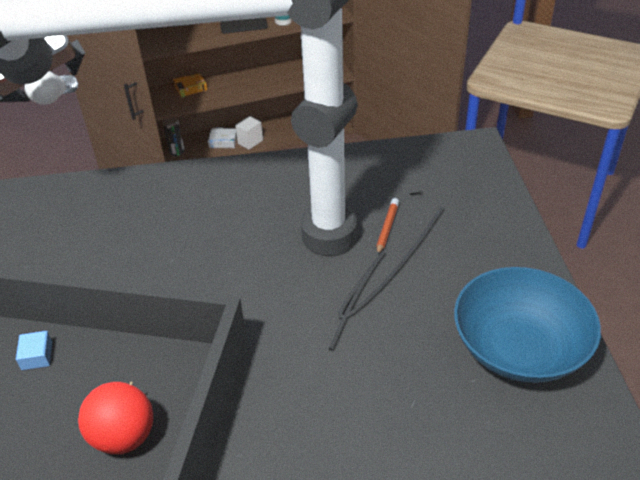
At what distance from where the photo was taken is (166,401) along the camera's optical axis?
0.815 metres

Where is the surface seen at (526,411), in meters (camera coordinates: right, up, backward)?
(0.216, -0.180, -0.794)

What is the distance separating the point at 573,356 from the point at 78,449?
0.532m

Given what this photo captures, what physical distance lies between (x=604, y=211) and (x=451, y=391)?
174.4cm

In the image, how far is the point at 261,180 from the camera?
108.3cm

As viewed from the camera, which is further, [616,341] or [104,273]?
[616,341]

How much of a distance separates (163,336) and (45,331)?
0.132 meters

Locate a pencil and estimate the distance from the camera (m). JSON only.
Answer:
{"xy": [387, 225], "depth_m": 0.992}

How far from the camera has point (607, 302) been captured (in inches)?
82.79

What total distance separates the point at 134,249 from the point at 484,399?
0.483 m

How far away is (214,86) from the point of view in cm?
254.1

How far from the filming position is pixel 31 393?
829mm

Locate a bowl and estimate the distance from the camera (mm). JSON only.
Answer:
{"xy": [527, 324], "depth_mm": 872}

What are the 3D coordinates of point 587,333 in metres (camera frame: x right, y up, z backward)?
(0.292, -0.102, -0.827)

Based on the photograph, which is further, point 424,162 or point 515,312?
point 424,162

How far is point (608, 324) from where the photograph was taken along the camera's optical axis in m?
2.047

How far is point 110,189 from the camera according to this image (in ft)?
3.544

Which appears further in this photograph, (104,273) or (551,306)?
(104,273)

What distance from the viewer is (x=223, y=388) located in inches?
31.18
